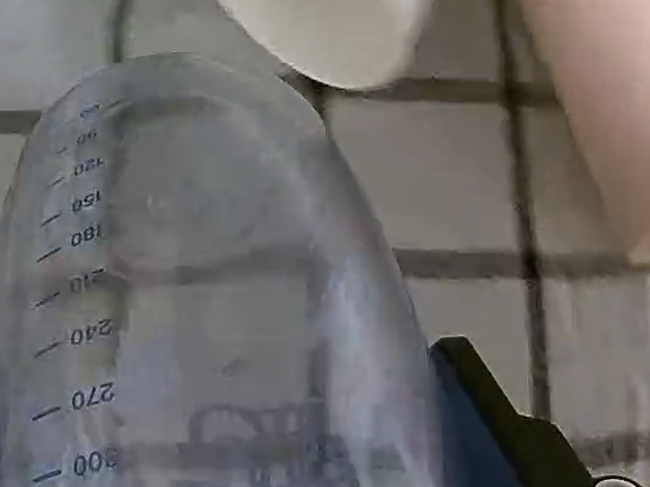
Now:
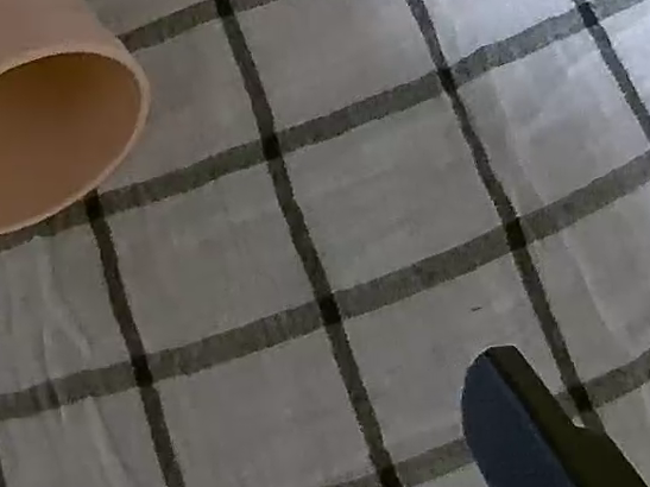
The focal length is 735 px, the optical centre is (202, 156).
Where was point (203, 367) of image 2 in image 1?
out of view
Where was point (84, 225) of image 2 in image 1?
out of view
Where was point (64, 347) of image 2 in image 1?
out of view
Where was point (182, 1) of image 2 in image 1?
out of view
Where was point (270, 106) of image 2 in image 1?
out of view
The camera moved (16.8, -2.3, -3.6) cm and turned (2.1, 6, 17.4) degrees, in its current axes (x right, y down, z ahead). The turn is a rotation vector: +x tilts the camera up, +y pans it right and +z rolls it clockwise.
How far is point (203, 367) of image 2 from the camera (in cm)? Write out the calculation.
In image 1: out of view, so can't triangulate
Depth by eye ≈ 21.1 cm
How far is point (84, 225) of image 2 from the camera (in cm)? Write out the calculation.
In image 1: out of view, so can't triangulate
Depth by eye ≈ 23.1 cm
